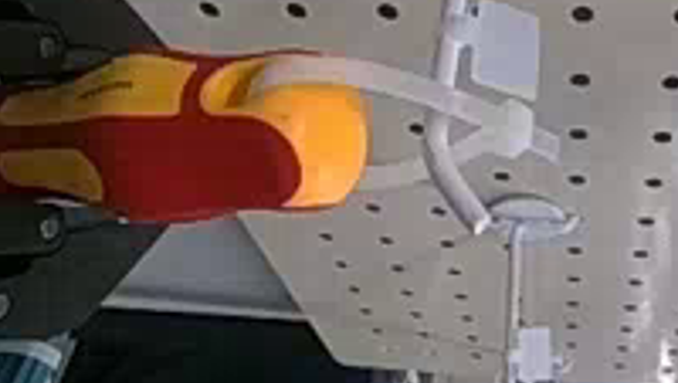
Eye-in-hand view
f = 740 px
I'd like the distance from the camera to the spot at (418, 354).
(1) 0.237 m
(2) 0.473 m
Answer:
2
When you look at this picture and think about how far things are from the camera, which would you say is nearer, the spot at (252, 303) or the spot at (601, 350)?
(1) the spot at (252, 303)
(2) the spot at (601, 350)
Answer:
2
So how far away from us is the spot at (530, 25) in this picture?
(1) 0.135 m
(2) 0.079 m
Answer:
1
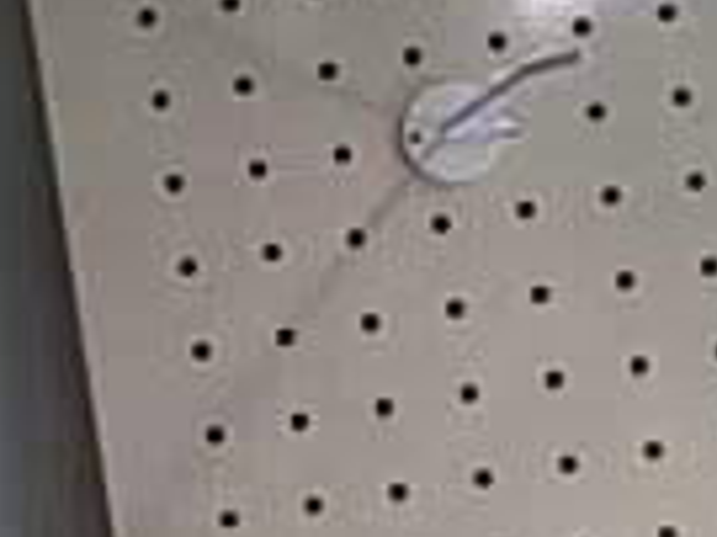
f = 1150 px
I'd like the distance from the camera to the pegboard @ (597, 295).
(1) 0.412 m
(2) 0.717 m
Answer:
1
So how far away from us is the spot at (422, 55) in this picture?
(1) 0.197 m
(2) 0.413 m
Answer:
2
